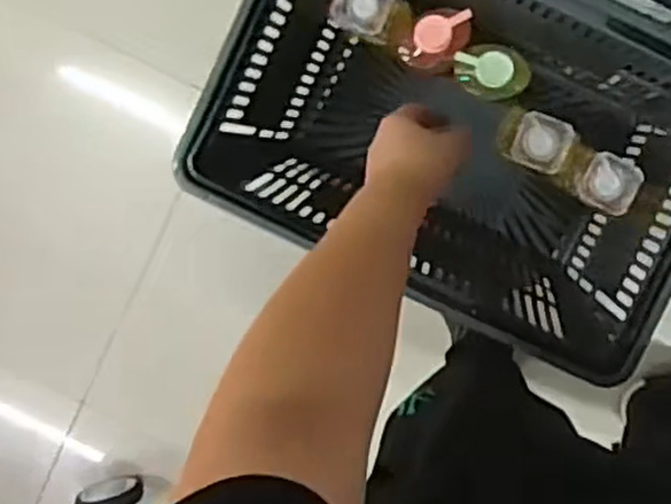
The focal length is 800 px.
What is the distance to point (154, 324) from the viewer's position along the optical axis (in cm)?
161.5

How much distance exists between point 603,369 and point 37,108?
1.68m

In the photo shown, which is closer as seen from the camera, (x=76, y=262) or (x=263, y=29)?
(x=263, y=29)

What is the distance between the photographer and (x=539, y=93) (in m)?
0.95

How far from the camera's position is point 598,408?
1.36 metres

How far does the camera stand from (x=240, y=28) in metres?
0.74

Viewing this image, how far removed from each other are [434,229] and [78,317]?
158.1cm

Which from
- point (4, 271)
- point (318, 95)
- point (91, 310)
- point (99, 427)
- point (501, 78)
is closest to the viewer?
point (501, 78)

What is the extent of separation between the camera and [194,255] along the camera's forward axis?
1.62 meters

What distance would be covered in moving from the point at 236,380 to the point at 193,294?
1.25 meters

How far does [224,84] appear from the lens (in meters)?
0.76

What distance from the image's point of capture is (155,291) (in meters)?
1.61

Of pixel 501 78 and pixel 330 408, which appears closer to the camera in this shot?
pixel 330 408

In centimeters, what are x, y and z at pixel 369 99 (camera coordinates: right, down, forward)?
(4.4, -19.7, 102.7)

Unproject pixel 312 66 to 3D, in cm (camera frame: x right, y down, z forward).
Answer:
(-2.7, -22.0, 94.8)

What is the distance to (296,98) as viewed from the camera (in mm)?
946

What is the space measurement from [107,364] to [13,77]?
2.516 ft

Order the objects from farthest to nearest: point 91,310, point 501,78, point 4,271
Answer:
point 91,310, point 4,271, point 501,78

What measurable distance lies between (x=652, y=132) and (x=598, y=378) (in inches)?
12.77

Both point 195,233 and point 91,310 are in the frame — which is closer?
point 195,233

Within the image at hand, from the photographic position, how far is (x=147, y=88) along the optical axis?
7.213ft

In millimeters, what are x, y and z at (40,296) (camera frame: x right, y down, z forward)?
(-764, 112, 2216)

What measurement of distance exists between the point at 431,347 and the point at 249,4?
0.75 m
